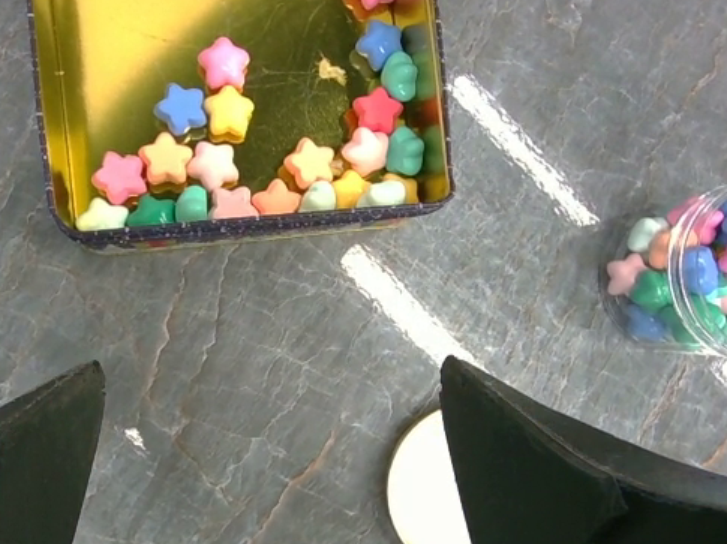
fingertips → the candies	18cm
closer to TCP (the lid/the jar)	the lid
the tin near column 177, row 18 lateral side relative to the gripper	left
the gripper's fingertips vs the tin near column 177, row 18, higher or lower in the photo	lower
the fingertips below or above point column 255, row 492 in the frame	above
